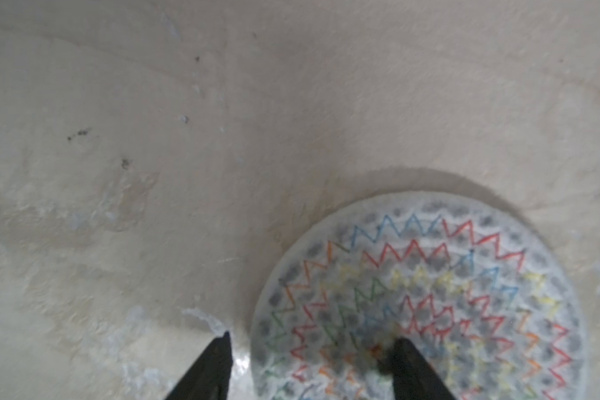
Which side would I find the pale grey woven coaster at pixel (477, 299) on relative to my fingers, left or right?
right
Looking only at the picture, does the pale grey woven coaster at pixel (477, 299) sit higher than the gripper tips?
Yes.
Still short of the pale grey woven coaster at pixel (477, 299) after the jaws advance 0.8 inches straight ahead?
No.
